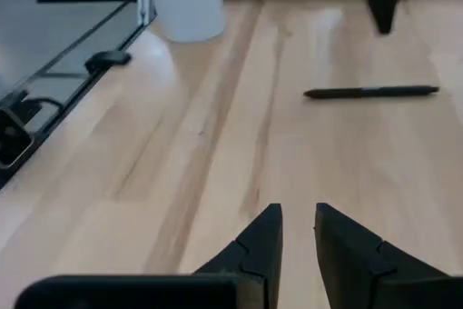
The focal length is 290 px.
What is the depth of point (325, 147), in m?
0.272
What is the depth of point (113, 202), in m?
0.244
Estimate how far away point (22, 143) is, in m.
0.275
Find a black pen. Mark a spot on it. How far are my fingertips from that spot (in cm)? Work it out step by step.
Where the fingertips would meet: pixel (296, 215), depth ≈ 10.9 cm
Black pen: pixel (418, 90), depth ≈ 31.4 cm
Ahead = object depth - fingertip depth = 31.4 - 10.9 = 20.5 cm
Right of the fingertips ≈ 15.1 cm
Down from the fingertips ≈ -9.9 cm
Distance = sqrt(ahead^2 + right^2 + down^2) = sqrt(20.5^2 + 15.1^2 + (-9.9)^2) = 27.3 cm
